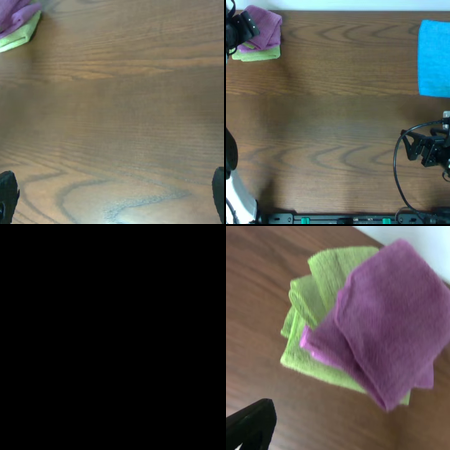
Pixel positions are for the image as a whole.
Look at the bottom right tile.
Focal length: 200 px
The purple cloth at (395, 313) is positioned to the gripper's right.
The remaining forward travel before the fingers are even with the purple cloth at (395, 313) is 11.6 centimeters.
